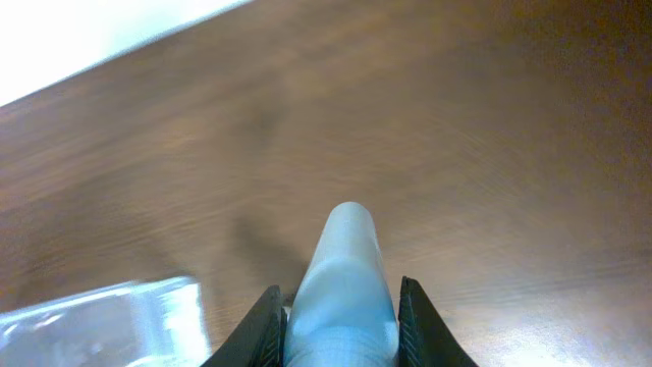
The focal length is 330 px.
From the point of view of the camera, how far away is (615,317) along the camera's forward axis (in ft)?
0.992

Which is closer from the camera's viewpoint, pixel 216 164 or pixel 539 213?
pixel 539 213

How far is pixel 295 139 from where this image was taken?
0.379 metres

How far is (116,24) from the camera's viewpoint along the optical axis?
386 mm

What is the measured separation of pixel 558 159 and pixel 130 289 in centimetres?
49.8

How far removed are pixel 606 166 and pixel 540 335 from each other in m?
0.175

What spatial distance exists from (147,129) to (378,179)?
0.297 metres

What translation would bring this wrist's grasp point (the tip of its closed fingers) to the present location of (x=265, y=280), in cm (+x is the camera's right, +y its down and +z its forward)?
(-6.4, 7.5, 27.5)

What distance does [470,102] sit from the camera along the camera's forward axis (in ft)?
1.134

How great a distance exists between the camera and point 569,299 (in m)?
0.311

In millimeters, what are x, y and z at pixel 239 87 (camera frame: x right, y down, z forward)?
(-100, -115, 399)

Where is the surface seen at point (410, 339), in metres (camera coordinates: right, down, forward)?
(0.019, 0.034, 0.071)

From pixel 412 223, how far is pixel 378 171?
6.5 cm

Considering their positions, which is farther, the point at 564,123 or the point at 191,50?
the point at 191,50

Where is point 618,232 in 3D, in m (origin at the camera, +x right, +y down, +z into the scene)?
(0.279, 0.048, 0.308)

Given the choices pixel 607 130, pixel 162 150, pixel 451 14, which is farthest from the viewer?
pixel 162 150

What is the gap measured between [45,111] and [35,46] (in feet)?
0.342

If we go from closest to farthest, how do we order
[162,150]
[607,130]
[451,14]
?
[607,130]
[451,14]
[162,150]

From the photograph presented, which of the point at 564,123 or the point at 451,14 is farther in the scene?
the point at 451,14

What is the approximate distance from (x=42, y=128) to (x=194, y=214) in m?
0.265

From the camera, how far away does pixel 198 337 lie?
375 millimetres

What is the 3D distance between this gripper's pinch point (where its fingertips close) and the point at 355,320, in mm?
18

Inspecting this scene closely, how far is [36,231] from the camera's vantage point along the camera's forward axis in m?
0.437

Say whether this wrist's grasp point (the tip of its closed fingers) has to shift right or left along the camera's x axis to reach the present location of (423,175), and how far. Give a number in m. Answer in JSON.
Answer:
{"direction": "right", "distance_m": 0.106}

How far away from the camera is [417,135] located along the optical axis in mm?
353

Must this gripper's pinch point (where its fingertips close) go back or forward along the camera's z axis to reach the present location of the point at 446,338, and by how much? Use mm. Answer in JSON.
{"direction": "back", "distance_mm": 31}

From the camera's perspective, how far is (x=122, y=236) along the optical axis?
1.346ft
